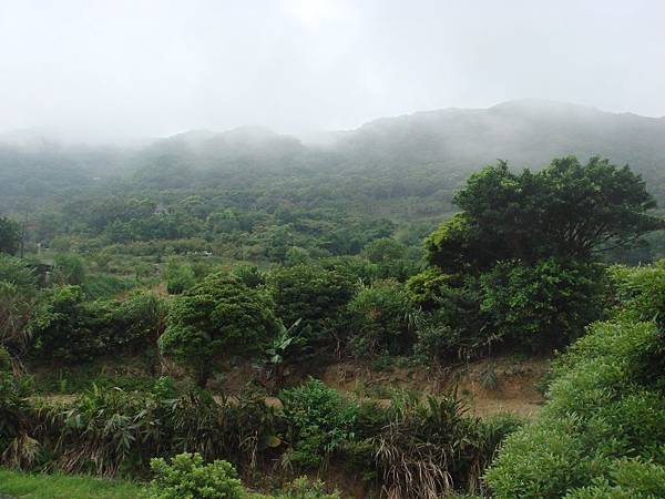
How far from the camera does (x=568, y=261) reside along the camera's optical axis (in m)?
10.4

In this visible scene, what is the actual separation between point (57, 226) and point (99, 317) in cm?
4796

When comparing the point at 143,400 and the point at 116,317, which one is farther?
the point at 116,317

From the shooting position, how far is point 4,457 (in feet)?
24.3

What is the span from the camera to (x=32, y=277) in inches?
634

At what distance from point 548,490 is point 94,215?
59592 millimetres

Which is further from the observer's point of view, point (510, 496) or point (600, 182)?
point (600, 182)

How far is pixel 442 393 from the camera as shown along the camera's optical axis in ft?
34.3

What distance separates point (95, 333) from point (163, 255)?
87.7 feet

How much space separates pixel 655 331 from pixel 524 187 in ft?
28.3

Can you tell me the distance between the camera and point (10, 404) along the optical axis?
307 inches

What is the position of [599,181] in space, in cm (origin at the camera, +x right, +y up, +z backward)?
(672, 172, -1122)

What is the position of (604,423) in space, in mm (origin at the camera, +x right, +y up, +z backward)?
(2033, -1296, -3326)

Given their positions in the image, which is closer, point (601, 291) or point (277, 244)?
point (601, 291)

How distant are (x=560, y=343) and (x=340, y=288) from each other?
5551 millimetres

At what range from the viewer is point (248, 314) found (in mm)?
9219

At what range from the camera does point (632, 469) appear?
2613mm

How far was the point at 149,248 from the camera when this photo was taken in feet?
132

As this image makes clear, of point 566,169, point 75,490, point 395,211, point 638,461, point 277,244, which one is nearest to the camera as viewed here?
point 638,461

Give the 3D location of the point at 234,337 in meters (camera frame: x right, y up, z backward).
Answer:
(-1.96, -1.76, -8.90)

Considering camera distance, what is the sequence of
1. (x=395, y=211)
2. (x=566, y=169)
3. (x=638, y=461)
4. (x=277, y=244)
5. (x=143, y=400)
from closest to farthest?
(x=638, y=461) → (x=143, y=400) → (x=566, y=169) → (x=277, y=244) → (x=395, y=211)

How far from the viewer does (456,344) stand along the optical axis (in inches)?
434

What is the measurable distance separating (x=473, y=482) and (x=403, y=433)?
1164 mm
